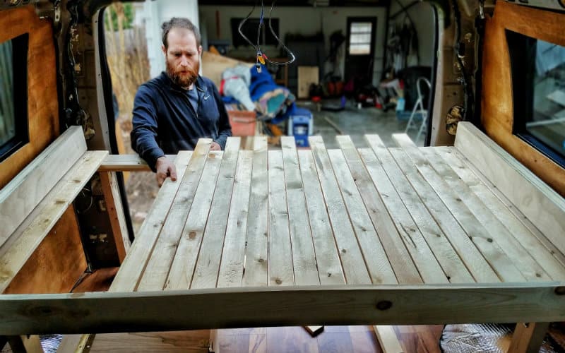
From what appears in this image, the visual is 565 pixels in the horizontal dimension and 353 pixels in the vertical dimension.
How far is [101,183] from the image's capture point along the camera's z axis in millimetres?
3438

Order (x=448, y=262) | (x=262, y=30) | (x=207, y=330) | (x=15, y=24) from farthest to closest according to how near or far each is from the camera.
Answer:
(x=262, y=30) → (x=207, y=330) → (x=15, y=24) → (x=448, y=262)

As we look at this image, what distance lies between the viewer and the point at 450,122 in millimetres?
3277

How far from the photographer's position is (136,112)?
3182 mm

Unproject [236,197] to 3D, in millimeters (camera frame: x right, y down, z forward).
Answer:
(-272, 122, 2473)

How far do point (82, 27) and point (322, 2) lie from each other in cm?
1240

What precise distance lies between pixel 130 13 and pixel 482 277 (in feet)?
28.1

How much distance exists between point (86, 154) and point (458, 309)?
8.79 feet

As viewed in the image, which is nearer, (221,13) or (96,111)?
(96,111)

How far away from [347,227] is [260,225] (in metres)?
0.45

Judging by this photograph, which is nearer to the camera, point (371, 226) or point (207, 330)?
point (371, 226)

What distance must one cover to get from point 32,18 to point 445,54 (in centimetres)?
278

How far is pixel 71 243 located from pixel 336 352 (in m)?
2.35

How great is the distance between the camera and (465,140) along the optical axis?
3061mm

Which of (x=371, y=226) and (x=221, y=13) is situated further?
(x=221, y=13)

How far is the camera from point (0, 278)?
1796mm

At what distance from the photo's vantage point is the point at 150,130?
312cm

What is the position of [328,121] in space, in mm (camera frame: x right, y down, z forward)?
(1389, -1644, 12648)

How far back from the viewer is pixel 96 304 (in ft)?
5.11

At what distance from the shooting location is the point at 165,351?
294cm

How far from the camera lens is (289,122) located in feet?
31.4

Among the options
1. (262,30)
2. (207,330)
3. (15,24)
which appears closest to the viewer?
(15,24)

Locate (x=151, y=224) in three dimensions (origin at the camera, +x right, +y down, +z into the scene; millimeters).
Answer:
(-678, 250, 2180)
